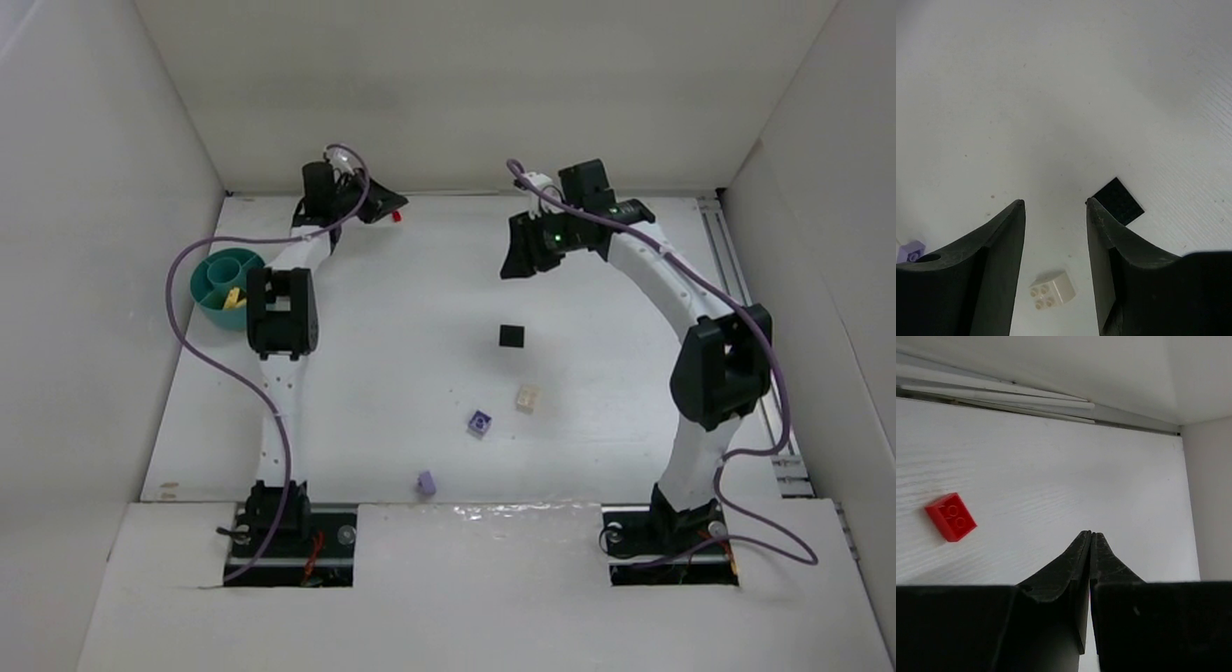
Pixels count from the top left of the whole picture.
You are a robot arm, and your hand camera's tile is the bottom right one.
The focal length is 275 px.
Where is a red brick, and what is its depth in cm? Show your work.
Location: (951, 517)
Edges: (939, 497), (962, 537)
Size in the image = sqrt((962 - 939)^2 + (537 - 497)^2) = 46 px
Actual size: about 2.6 cm
Depth = focal length * actual size / size in the image = 275 * 2.6 / 46 = 15.5 cm
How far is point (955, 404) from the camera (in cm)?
18.4
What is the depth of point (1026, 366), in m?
0.22
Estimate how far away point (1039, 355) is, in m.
0.21
